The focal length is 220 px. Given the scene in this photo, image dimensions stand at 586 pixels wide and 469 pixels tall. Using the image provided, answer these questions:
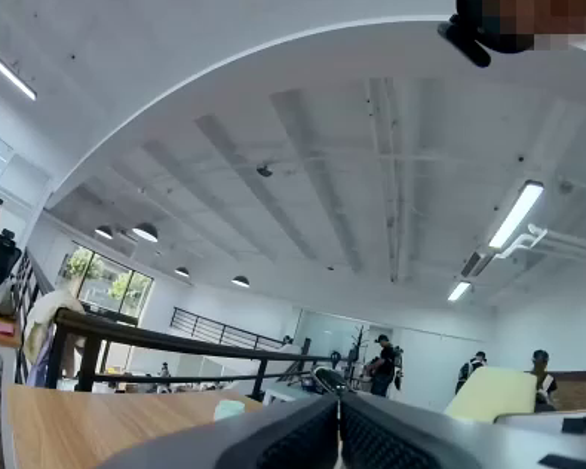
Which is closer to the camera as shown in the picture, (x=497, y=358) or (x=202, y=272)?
(x=497, y=358)

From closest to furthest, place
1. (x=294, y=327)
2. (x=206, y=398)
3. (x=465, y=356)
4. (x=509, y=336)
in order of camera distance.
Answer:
(x=206, y=398)
(x=509, y=336)
(x=465, y=356)
(x=294, y=327)

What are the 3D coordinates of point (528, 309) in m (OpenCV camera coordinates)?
(4.871, 1.316, 2.908)

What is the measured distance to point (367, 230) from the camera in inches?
170.97

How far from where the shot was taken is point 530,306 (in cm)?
289.8

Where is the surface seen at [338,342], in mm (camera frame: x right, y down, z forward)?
(1209, 2931, 5523)

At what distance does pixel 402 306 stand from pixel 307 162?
4390mm

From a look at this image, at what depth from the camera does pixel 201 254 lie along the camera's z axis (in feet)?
23.659

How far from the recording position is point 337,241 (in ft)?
17.032

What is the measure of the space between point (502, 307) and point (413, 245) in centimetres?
319.6

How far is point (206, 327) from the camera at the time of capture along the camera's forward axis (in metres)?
6.248

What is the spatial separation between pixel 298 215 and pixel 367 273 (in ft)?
8.694

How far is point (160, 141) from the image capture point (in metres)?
3.807

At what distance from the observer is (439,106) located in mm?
1804

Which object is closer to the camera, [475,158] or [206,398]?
[206,398]

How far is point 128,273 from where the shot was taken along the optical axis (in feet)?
20.707

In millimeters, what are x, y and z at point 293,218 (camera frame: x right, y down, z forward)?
(-4, -353, 5118)

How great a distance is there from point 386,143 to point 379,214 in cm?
166.9

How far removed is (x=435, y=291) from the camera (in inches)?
197.27

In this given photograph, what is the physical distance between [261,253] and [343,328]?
3150 millimetres

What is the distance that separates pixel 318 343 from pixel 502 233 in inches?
204.71

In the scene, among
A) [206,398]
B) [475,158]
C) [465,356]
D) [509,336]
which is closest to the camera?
[206,398]

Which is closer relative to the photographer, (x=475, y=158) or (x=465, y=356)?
(x=475, y=158)
